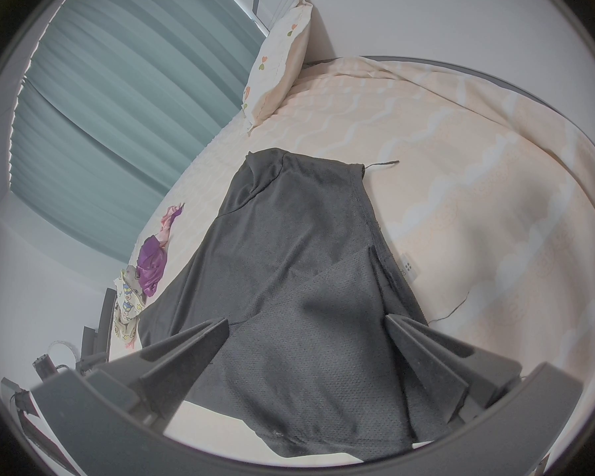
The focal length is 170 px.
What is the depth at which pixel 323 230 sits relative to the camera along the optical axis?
0.16 meters

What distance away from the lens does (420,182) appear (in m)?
0.12

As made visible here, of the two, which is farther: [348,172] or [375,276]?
[348,172]

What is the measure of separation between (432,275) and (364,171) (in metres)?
0.11

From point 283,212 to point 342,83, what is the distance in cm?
36.8

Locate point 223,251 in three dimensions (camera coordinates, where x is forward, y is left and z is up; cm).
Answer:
(24.2, 10.9, -1.9)

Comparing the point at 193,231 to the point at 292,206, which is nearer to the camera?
the point at 292,206

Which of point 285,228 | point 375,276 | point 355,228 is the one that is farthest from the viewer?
point 285,228

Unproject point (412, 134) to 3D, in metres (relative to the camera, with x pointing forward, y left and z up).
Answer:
(0.151, -0.129, 0.116)

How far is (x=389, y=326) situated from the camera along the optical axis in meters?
0.08

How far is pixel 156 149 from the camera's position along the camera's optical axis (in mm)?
1124

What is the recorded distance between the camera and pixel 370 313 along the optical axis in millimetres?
93

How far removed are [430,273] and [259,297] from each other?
14.8 cm

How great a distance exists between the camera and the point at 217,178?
1.434 feet

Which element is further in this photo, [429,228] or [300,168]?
[300,168]

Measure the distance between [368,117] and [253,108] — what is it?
37.3 cm

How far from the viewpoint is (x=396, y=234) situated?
0.12 meters

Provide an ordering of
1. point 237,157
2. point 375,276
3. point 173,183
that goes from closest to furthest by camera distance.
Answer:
point 375,276, point 237,157, point 173,183

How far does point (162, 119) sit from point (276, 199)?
1574 mm

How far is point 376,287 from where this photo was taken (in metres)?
0.10

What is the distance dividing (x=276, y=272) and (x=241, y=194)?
16.5 centimetres

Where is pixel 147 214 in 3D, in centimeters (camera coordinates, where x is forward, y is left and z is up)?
(148.8, 163.4, 24.4)

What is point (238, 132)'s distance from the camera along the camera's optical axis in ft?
1.85
